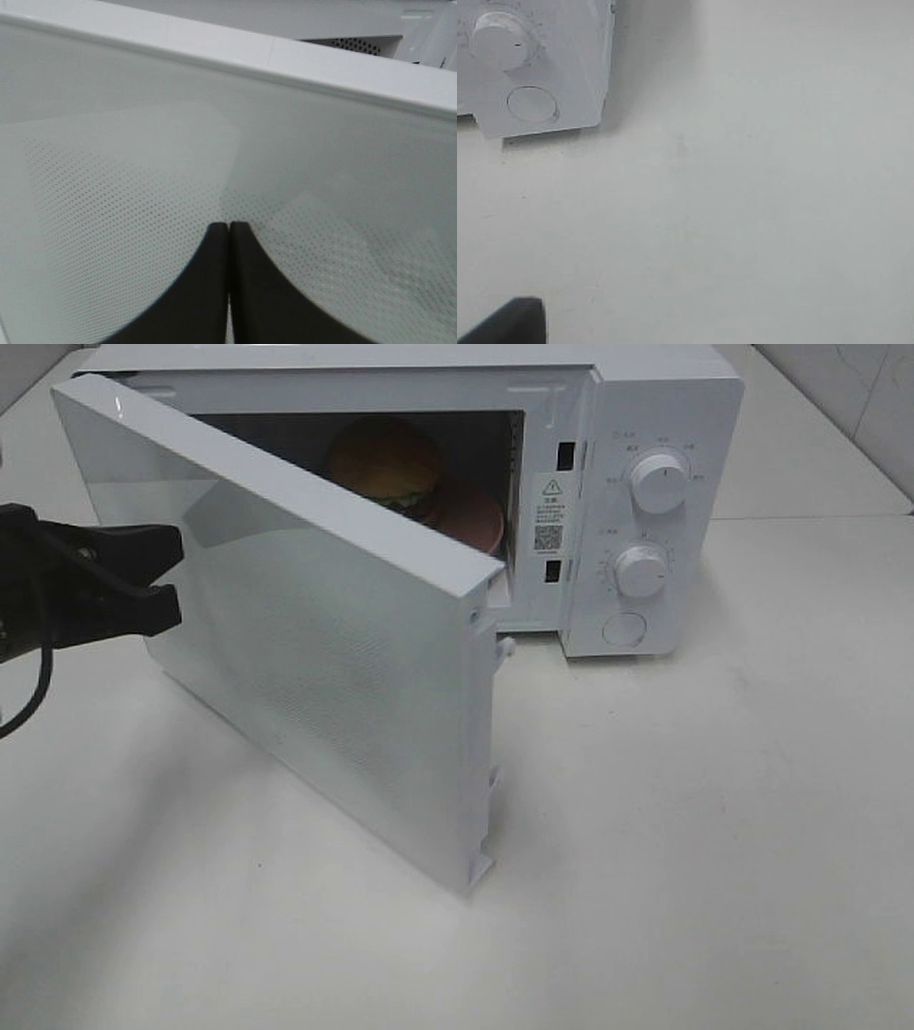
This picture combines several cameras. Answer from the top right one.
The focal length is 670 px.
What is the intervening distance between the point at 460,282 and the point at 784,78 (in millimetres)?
293

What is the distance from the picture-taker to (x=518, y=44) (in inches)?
17.79

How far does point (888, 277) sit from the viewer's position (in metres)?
0.416

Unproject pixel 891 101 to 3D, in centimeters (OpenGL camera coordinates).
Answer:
(16.3, 5.6, -52.3)

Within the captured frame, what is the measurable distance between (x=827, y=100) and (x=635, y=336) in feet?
0.803

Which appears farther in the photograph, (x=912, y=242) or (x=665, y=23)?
(x=665, y=23)

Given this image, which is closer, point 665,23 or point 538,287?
point 538,287

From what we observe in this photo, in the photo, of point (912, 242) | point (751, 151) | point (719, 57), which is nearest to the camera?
point (912, 242)

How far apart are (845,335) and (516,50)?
0.277 m

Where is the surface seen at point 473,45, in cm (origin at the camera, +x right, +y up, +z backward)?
(-13.7, 8.2, -45.4)

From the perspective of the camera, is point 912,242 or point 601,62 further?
point 601,62

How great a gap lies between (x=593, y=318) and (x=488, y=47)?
0.188 m

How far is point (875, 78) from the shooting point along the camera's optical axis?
54.4 centimetres

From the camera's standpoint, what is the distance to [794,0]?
2.086ft

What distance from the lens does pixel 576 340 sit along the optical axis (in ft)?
1.382

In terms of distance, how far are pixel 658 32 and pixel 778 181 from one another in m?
0.219

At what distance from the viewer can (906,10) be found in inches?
23.69

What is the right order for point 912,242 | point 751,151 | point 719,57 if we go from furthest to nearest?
1. point 719,57
2. point 751,151
3. point 912,242

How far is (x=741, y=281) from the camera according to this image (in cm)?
43.0

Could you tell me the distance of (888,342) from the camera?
38.6cm

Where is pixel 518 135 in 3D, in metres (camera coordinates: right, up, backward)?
(-0.127, 0.028, -0.527)

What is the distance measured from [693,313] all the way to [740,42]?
0.278 metres

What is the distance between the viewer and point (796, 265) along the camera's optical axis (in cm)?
43.3
